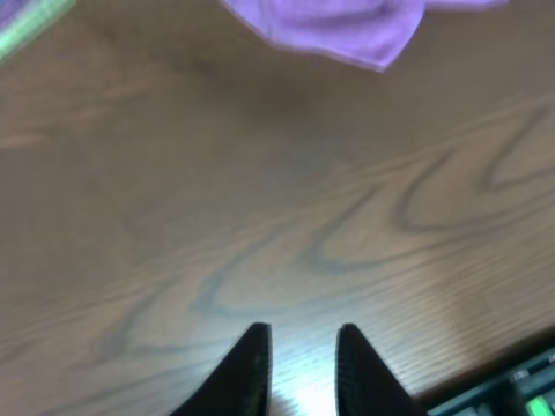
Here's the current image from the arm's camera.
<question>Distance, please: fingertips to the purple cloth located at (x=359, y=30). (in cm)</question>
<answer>34.0</answer>
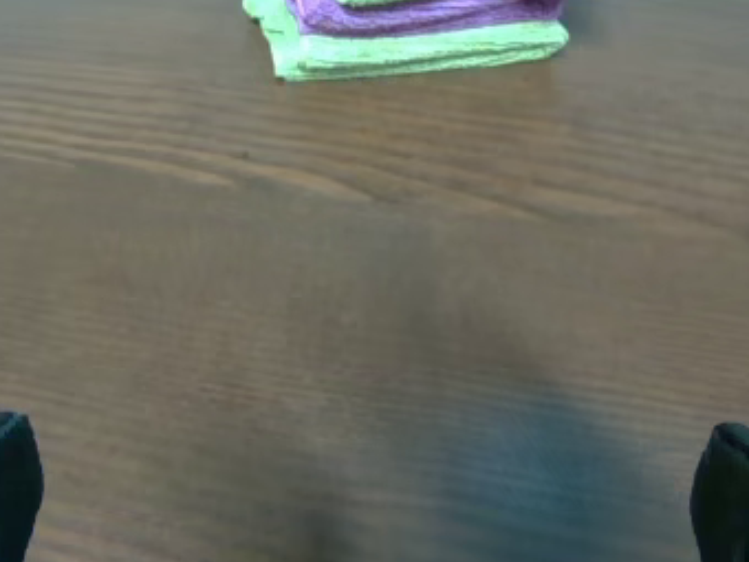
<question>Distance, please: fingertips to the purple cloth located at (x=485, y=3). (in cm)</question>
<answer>30.3</answer>
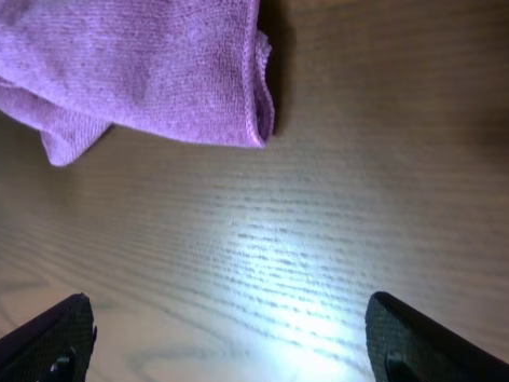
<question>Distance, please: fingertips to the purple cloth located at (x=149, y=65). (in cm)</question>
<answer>12.1</answer>
